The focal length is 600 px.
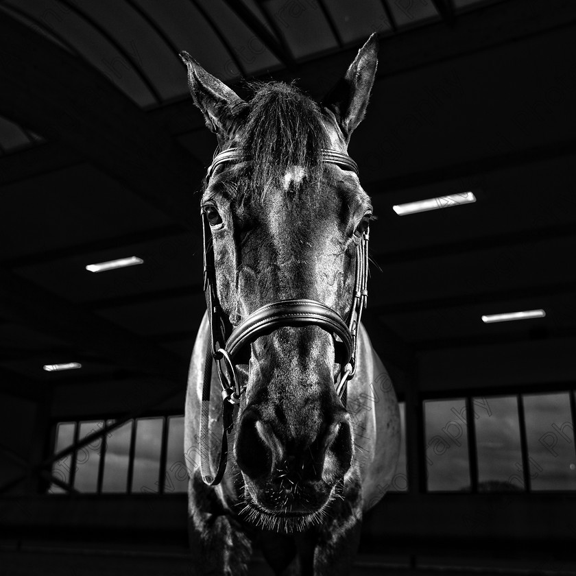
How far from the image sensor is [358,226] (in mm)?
1675

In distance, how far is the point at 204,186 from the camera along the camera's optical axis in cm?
192

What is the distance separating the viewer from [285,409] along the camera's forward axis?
1.32m

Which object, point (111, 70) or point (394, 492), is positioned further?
point (394, 492)

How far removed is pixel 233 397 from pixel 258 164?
624 millimetres

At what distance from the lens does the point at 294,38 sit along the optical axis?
21.1ft

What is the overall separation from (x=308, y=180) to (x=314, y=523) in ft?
3.80

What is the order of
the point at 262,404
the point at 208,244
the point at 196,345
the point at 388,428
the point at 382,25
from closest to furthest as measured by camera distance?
the point at 262,404, the point at 208,244, the point at 196,345, the point at 388,428, the point at 382,25

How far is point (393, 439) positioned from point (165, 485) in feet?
46.3

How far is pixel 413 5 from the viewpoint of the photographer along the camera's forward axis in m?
5.94

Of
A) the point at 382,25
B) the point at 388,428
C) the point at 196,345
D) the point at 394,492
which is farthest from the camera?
the point at 394,492

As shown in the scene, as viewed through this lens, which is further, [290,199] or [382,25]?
[382,25]

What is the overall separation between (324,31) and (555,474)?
36.3ft

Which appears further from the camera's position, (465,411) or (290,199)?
(465,411)

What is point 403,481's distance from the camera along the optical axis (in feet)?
47.1

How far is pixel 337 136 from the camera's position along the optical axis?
71.5 inches

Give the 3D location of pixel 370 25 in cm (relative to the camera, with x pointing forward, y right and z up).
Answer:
(612, 85, 269)

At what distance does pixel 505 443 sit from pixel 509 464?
0.47 metres

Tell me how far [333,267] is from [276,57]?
5.52m

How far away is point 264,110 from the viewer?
1713 mm

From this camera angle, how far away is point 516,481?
13195mm

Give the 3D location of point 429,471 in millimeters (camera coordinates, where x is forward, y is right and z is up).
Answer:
(14320, 3391, -4393)

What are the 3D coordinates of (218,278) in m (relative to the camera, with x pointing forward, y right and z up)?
(1.67, -0.19, 0.03)
